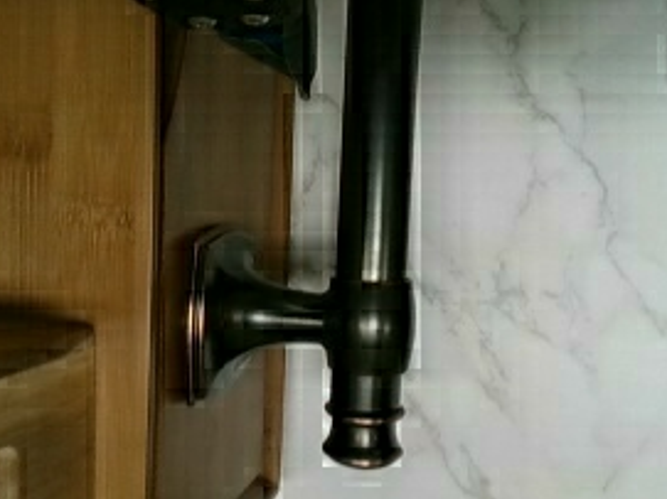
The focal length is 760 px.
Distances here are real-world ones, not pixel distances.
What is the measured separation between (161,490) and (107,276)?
0.061 meters

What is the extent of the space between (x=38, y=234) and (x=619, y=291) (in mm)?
203

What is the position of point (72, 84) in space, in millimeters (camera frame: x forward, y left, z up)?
(189, 65, 41)

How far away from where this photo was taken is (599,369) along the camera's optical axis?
11.32 inches

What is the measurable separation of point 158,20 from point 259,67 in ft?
0.259

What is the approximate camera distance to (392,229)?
217 millimetres

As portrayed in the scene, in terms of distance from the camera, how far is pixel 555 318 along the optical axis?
28.9cm

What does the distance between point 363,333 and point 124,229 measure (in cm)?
7.3

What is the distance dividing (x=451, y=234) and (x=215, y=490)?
5.05 inches

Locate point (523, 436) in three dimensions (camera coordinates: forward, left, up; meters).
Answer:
(0.296, -0.074, -0.073)

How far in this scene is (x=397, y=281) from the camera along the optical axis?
0.220 metres

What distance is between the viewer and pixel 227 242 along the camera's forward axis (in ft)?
0.751

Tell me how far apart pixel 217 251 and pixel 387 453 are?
0.078m

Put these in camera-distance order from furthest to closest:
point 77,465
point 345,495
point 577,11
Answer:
point 345,495, point 577,11, point 77,465

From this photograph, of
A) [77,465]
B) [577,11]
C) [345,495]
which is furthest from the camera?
[345,495]

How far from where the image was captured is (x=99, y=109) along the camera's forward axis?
0.617ft

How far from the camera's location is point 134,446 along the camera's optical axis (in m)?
0.194

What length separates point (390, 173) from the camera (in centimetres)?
21.5

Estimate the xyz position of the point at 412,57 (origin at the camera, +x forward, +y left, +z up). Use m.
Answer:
(0.215, -0.022, 0.055)

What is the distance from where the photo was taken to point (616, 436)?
0.288 metres

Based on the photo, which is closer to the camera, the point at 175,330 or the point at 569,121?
the point at 175,330

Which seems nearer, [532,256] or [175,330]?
[175,330]

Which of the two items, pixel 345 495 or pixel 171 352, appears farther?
pixel 345 495
